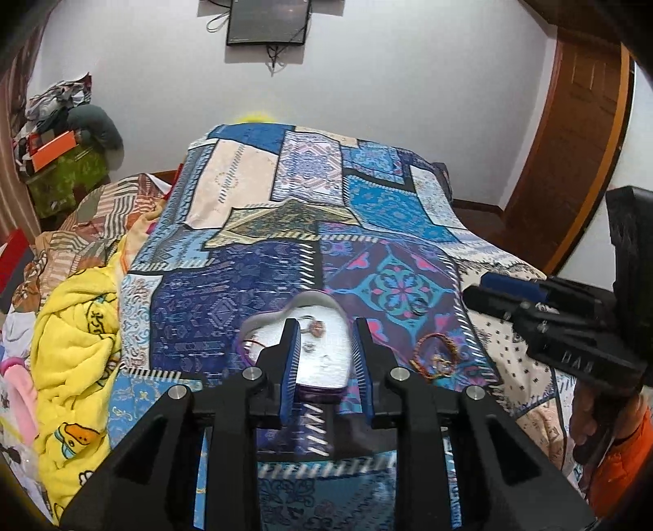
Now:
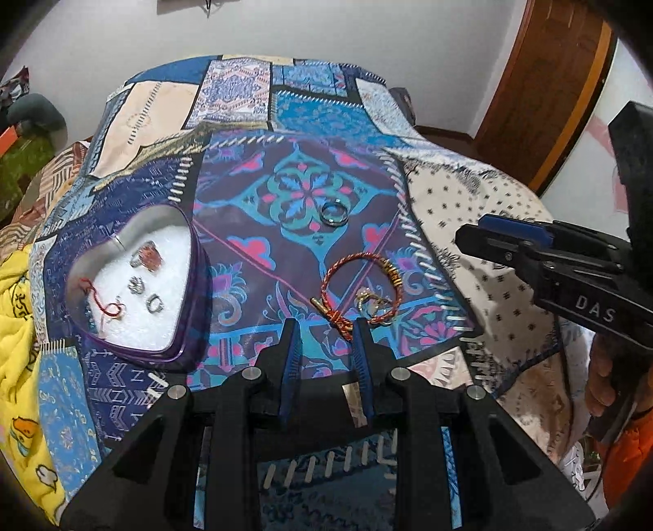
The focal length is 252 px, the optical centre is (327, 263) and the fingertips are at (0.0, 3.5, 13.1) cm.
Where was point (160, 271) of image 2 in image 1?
[324, 338]
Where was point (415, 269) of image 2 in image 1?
[464, 343]
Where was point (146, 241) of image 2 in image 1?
[303, 314]
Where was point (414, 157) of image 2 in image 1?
[464, 257]
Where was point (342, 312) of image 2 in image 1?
[425, 368]
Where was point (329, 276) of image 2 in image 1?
[418, 347]
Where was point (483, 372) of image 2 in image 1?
[502, 406]
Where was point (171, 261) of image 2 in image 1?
[331, 333]
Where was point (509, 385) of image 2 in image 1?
[519, 416]
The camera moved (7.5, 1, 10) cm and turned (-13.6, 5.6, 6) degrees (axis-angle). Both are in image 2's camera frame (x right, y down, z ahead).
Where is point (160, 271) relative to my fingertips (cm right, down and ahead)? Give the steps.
Same point in image 1: (324, 338)
Lens distortion: too large to triangulate
Depth: about 11.8 cm
Right of the camera: about -9.4 cm
Down from the camera: about 0.4 cm
From the fingertips = (right, down, depth) - fingertips = (-9.4, 0.4, 11.8) - (0.0, 3.5, 13.1) = (-9.4, -3.1, -1.3) cm
Between the fingers? no
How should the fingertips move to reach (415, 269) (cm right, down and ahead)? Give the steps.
Same point in image 1: (464, 343)
Lens distortion: too large to triangulate
Depth: about 18.9 cm
Right of the camera: about 6.9 cm
Down from the camera: about 0.5 cm
From the fingertips = (right, down, depth) - fingertips = (6.9, 0.5, 18.9) - (0.0, 3.5, 13.1) = (6.9, -3.0, 5.8) cm
Between the fingers? no
